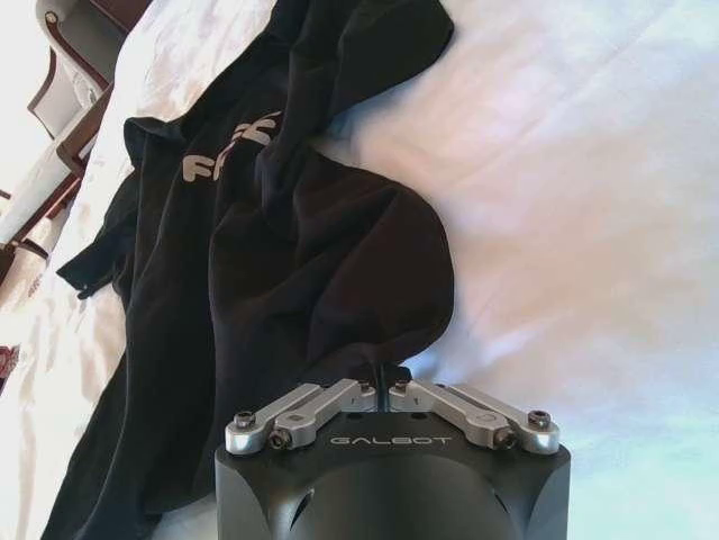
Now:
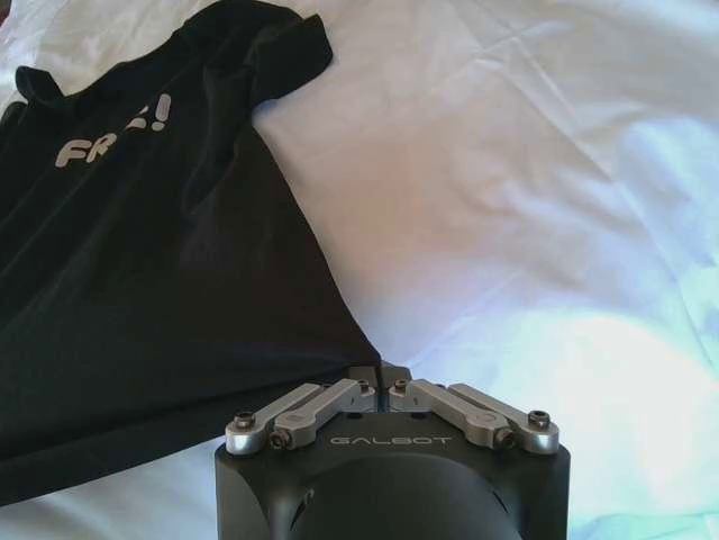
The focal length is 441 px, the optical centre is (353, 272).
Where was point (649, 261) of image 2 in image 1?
out of view
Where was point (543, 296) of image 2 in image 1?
out of view
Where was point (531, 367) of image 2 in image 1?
out of view
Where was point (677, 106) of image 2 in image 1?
out of view
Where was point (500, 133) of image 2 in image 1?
out of view
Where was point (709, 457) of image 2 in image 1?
out of view
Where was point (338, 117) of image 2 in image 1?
[489, 117]
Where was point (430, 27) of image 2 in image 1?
out of view
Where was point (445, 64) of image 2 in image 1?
out of view
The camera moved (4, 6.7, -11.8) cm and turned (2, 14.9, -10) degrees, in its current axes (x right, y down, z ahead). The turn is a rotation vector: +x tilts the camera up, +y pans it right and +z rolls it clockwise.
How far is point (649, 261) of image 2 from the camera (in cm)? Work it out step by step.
Match in image 1: out of view, so can't triangulate
Depth: about 26.4 cm
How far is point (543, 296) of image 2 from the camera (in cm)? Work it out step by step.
Match in image 1: out of view, so can't triangulate
Depth: about 27.0 cm
